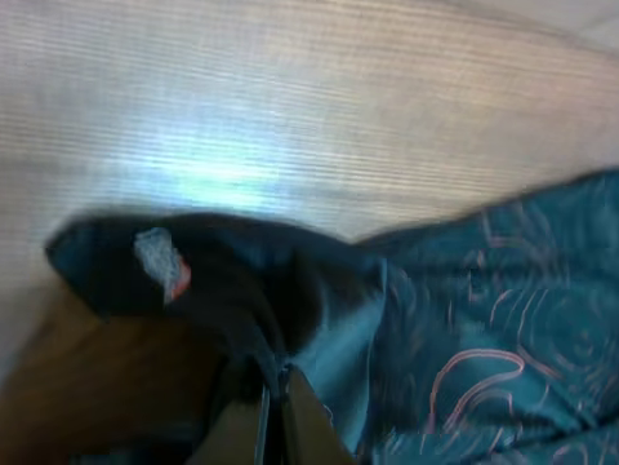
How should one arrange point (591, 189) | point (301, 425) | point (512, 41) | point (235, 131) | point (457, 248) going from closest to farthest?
point (301, 425) < point (235, 131) < point (457, 248) < point (512, 41) < point (591, 189)

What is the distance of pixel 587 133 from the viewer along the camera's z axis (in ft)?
1.428

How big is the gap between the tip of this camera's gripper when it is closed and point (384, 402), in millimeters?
243

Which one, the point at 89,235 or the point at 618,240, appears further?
the point at 618,240

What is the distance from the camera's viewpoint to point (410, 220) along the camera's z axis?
1.114ft

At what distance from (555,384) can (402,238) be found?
0.211 meters

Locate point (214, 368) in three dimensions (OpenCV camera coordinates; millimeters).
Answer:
(-62, 89, 269)

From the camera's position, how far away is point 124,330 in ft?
0.800

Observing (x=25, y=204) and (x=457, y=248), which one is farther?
(x=457, y=248)

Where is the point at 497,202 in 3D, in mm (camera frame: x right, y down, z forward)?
(164, -27, 382)

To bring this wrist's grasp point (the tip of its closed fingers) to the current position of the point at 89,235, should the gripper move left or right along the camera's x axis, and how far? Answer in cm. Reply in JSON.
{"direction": "left", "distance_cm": 11.9}

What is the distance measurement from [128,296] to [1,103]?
0.413 ft

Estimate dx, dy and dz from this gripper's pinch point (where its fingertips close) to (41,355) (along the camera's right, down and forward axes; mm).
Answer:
(-143, 36, 129)

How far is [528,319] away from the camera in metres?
0.388

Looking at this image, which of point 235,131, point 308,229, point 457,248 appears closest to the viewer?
point 235,131

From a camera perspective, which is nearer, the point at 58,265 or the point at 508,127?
the point at 58,265

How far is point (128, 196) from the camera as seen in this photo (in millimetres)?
243

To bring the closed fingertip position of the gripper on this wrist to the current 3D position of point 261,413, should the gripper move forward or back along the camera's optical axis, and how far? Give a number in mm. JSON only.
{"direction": "back", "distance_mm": 25}

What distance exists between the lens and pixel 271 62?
0.283m

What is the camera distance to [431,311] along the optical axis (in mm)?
337

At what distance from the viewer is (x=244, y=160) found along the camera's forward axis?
0.276 meters

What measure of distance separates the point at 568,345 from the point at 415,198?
0.715ft

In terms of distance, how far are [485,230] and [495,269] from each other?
0.114 feet

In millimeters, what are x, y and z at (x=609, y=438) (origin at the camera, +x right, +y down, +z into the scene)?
(281, 194, 414)

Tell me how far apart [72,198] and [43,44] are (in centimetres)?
8.7

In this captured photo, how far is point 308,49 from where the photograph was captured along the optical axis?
0.969ft

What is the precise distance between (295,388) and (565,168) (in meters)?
0.435
